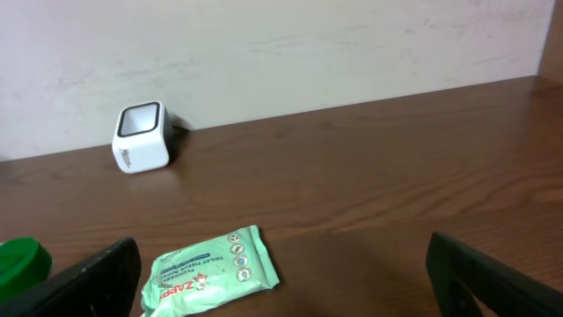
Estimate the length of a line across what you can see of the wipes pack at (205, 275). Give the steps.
Real size ≈ 12.2 cm
Opposite edges: (142, 296), (269, 254)
Apparent size = sqrt((269 - 142)^2 + (296 - 254)^2) = 134 px
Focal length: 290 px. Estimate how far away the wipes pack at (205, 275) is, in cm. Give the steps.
Distance from the camera = focal length * real size / apparent size = 290 * 12.2 / 134 = 26.4 cm
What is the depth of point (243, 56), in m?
0.54
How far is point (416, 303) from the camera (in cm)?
23.6
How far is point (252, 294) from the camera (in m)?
0.27
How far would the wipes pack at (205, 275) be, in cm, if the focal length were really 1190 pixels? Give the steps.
Distance from the camera = focal length * real size / apparent size = 1190 * 12.2 / 134 = 108.3 cm
